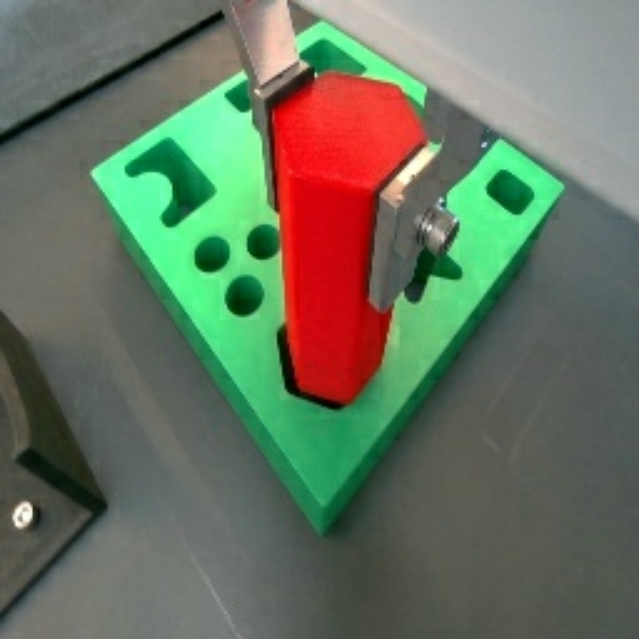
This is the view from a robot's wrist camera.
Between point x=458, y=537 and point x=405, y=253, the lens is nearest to point x=405, y=253.
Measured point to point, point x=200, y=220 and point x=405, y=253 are 16.7 cm apart.
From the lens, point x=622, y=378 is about 25.8 cm away.
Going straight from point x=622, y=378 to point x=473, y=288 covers 12.6 cm.
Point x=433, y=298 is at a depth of 22.3 cm.
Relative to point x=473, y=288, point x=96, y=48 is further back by 15.8 cm.
